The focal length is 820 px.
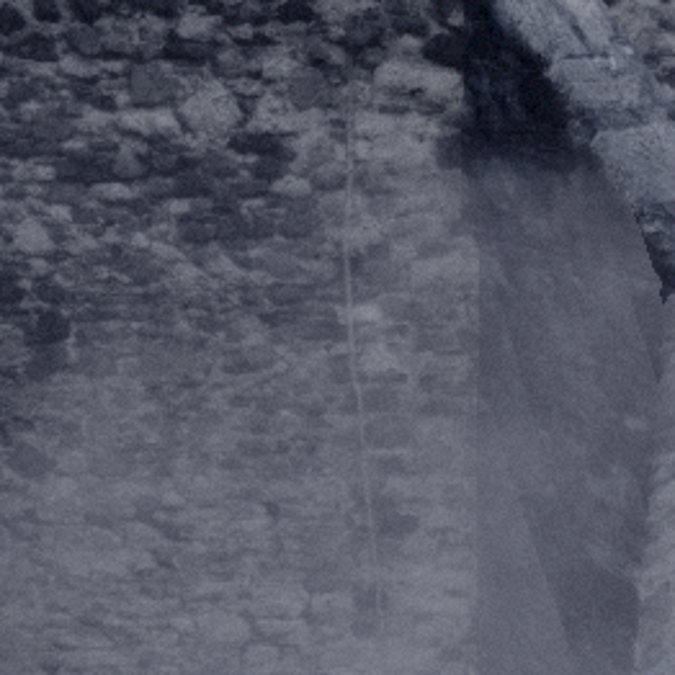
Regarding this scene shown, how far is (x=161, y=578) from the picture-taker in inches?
242

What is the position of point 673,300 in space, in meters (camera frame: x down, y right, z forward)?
(-0.17, 1.65, 3.90)

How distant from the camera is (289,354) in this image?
18.1 feet

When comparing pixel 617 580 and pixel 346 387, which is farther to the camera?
pixel 346 387

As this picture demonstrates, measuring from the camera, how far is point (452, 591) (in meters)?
6.01

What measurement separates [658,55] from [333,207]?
3.63 m

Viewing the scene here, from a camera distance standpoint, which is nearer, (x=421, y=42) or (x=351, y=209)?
(x=421, y=42)

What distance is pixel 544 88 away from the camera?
4294 mm

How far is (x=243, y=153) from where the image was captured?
5131 millimetres

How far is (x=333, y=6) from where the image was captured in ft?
15.9

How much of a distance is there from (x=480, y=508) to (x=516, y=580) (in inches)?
22.2

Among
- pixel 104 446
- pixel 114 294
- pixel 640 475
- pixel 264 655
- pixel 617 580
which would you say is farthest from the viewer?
pixel 264 655

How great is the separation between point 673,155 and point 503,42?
1092 mm

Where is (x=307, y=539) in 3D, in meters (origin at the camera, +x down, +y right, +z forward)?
(1.49, -0.19, 5.95)

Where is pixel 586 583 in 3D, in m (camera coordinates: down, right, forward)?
(1.54, 1.56, 4.85)

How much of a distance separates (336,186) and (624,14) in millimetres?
3449

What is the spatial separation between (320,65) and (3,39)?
1.76 m

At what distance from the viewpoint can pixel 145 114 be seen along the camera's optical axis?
5.11 m

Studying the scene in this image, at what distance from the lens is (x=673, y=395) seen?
4091 millimetres

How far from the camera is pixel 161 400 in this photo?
5.68 metres

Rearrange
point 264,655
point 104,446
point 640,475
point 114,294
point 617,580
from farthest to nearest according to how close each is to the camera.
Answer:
1. point 264,655
2. point 104,446
3. point 114,294
4. point 617,580
5. point 640,475

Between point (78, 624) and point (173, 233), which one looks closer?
point (173, 233)

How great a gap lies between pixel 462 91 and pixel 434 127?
0.26 meters
